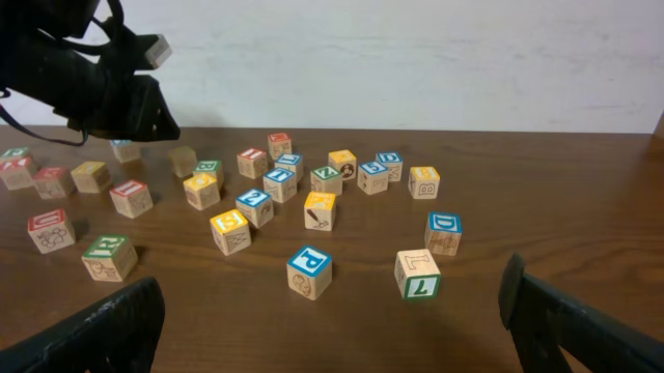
Is the blue-faced cube at pixel 309,264 at a distance of less than 9.4 cm from the tips of the gripper fingers? True or false? -> false
